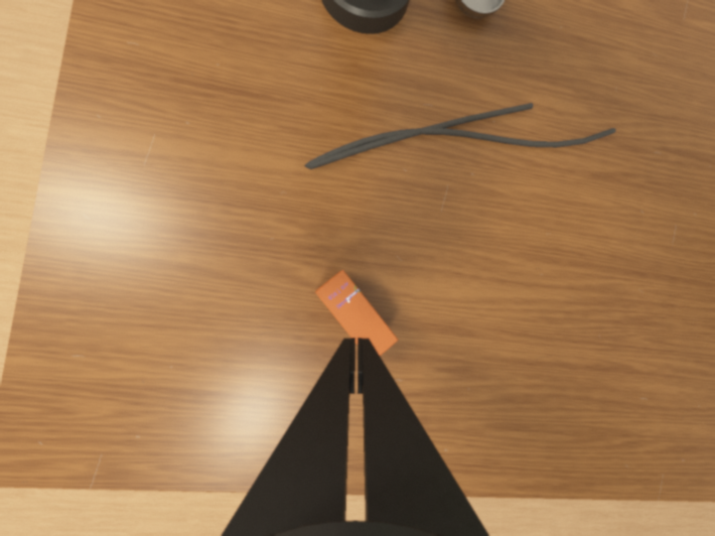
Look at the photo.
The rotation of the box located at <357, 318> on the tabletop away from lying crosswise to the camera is 52 deg.
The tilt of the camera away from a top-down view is 8 deg.
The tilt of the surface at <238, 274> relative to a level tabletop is 0 deg.
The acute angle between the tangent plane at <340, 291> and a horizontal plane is 0 deg.
